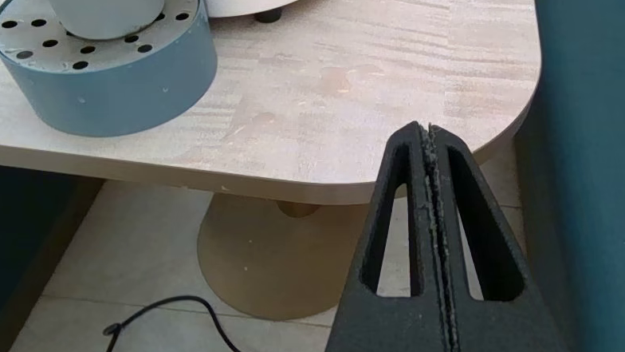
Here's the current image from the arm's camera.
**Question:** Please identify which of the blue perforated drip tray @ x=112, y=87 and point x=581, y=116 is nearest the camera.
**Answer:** That's the blue perforated drip tray @ x=112, y=87.

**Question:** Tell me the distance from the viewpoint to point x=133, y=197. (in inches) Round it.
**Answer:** I'd say 48 inches.

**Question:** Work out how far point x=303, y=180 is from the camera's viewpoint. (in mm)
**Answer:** 290 millimeters from the camera.

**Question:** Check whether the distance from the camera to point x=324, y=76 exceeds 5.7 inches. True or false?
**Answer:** true

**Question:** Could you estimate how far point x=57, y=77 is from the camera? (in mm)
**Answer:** Depth: 289 millimeters.

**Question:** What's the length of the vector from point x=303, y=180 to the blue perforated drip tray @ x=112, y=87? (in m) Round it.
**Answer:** Close to 0.11 meters.

